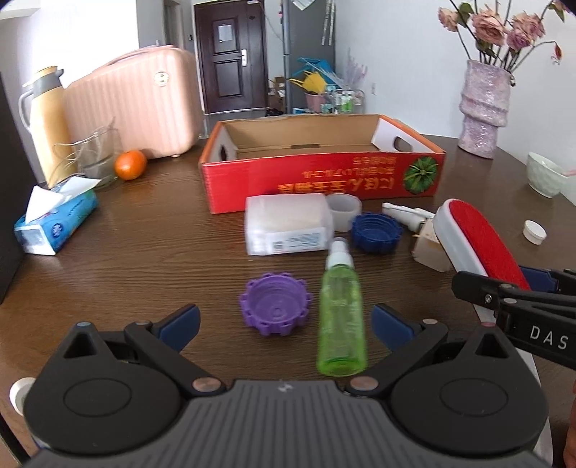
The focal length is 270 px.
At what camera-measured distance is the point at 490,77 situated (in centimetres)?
39.2

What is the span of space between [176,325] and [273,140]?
1.499ft

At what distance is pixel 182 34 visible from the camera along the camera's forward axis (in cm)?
286.8

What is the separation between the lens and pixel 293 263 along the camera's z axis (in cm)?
26.3

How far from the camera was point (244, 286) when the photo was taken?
242mm

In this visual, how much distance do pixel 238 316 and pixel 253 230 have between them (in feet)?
0.26

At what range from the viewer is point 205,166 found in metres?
0.29

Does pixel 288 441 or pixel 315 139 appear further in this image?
pixel 315 139

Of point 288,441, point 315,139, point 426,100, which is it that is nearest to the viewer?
point 288,441

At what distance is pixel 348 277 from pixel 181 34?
169.31 inches

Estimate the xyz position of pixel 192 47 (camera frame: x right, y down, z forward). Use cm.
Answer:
(-153.8, -315.4, 339.2)

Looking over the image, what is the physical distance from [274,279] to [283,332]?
4.9cm

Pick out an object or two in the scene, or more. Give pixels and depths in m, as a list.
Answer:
- green spray bottle (340, 317): 0.180 m
- purple ridged cap (275, 308): 0.208 m

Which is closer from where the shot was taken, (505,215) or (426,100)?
(505,215)

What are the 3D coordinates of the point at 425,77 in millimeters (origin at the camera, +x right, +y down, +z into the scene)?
(673, -788, 1000)

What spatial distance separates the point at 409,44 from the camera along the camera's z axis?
1045 millimetres

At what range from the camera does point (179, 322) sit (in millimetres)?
113

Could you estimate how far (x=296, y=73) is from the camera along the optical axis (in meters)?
2.36
